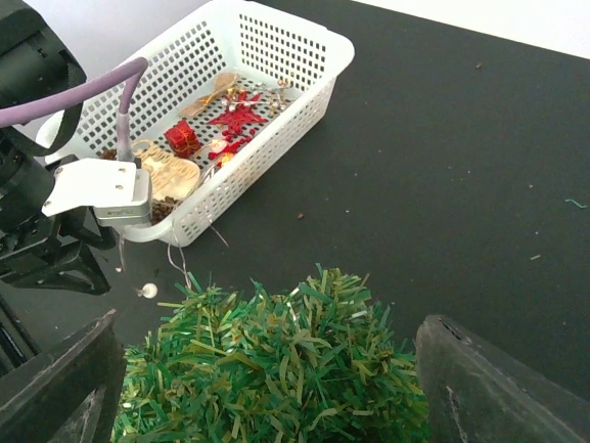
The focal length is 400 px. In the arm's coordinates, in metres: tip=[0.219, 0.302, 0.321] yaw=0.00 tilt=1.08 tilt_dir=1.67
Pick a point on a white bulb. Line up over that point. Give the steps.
White bulb: pixel (150, 290)
Spot straight below the gripper: (293, 376)
Offset right in the image ≈ -0.196 m
Offset up in the image ≈ 0.155 m
Image right, in the arm's axes = (cos(yaw), sin(yaw)) = (cos(0.00), sin(0.00)) = (1.000, 0.000)
Image up, in the arm's axes = (-sin(yaw), cos(yaw)) = (0.000, 1.000)
Move = offset right × image right + offset up × image up = -0.196 × (1.000, 0.000) + 0.155 × (0.000, 1.000) = (-0.196, 0.155) m
New position = tip + move = (0.219, 0.302) + (-0.196, 0.155) = (0.023, 0.457) m
Length of the move = √((-0.196)² + 0.155²) = 0.250 m
Lined up before moving (within 0.02 m)? 0.250 ≥ 0.02, so no
